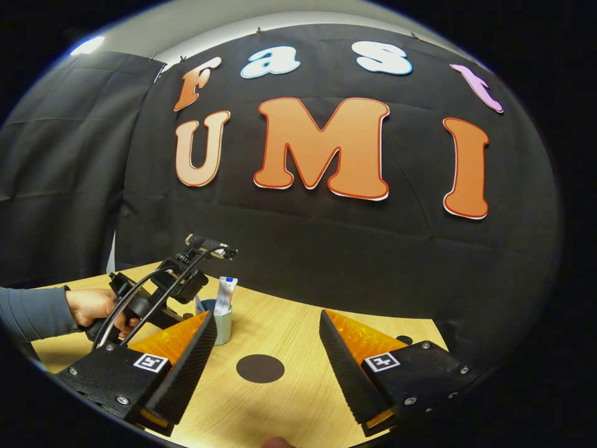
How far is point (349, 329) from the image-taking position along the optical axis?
112 mm

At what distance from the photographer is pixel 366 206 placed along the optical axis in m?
0.462

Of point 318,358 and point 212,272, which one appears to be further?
point 212,272

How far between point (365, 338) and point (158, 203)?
902mm

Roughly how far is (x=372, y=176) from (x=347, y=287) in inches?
13.43

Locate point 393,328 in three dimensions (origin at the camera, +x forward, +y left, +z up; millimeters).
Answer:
(451, -288, -331)

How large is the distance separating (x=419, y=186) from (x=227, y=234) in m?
0.582

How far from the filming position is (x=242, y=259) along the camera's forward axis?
0.620m

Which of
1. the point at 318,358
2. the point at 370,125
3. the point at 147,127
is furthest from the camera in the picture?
the point at 147,127

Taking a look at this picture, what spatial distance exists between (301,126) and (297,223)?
0.294 meters

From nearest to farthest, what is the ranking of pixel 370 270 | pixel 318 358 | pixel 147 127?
pixel 318 358
pixel 370 270
pixel 147 127

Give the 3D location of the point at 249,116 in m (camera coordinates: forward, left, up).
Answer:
(0.516, 0.137, 0.379)

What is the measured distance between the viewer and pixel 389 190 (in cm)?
43.2

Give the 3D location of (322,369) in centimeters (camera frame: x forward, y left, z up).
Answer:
(30.7, -6.7, -34.0)

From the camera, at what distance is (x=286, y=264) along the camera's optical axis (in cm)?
57.3

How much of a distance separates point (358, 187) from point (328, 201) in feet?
0.279

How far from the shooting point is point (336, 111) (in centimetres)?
42.5

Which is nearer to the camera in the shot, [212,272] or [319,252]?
[319,252]

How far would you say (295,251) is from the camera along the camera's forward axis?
55.5 cm

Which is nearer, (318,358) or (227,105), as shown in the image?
(318,358)

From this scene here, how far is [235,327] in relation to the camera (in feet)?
1.383

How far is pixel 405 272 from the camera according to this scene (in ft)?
1.519

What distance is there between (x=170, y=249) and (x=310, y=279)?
2.051ft
